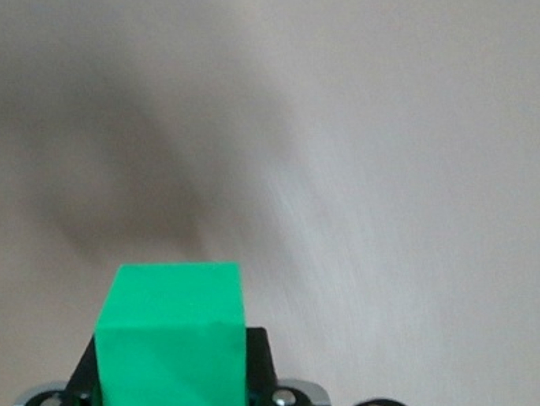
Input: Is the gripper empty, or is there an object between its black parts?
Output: The gripper is not empty, as there is a block between its black parts.
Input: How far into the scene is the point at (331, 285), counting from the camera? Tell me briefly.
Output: In camera coordinates, the point at (331, 285) has a depth of 23.0 centimeters.
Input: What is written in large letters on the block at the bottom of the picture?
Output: Nothing is written on the block, as its visible faces are plain.
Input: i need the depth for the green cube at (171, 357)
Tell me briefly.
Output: The camera sees the green cube at (171, 357) at a depth of 12.8 centimeters.
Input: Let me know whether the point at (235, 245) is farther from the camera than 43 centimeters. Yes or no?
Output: No.
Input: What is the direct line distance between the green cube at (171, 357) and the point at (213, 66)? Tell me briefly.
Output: From the green cube at (171, 357) to the point at (213, 66) it is 12.6 centimeters.
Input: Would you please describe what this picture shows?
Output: The picture shows a bright, solid-coloured green block at the bottom between the black parts of a gripper, against a plain greyish surface with a blurred shadow on the left.
